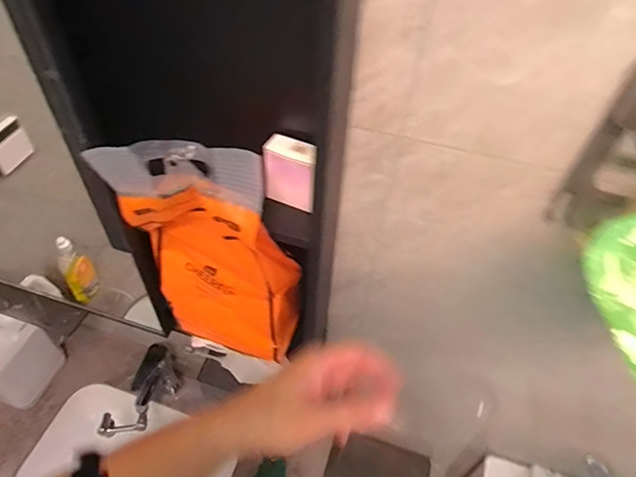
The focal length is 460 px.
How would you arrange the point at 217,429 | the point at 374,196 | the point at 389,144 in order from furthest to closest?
the point at 374,196
the point at 389,144
the point at 217,429

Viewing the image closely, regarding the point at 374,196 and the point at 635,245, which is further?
the point at 374,196

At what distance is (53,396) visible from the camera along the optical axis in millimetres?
1047

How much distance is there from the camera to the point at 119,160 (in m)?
0.426

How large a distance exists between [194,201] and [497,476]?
30.88 inches

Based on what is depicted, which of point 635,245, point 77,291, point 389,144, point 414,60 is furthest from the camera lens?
point 77,291

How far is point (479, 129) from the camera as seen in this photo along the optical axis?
433 millimetres

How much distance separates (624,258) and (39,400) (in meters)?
1.177

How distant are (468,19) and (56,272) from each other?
1.112m

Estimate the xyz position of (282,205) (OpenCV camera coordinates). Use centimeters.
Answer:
(-4.1, -3.8, 52.9)

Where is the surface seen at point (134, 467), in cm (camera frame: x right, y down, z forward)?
(-12.8, 15.9, 31.6)

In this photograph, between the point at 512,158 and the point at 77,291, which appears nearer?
the point at 512,158

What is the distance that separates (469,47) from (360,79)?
0.318 feet

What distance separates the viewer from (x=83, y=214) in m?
1.228

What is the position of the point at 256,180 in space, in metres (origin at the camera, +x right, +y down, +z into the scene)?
(-0.055, -0.052, 0.417)

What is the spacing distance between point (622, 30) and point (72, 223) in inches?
47.42

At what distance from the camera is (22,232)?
3.367 ft

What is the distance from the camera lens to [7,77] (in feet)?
3.014

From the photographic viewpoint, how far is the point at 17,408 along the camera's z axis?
101.7 cm

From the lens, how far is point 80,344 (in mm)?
1088

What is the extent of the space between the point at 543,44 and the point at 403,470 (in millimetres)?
938

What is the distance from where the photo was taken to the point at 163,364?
96.7cm

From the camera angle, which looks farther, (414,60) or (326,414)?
(414,60)
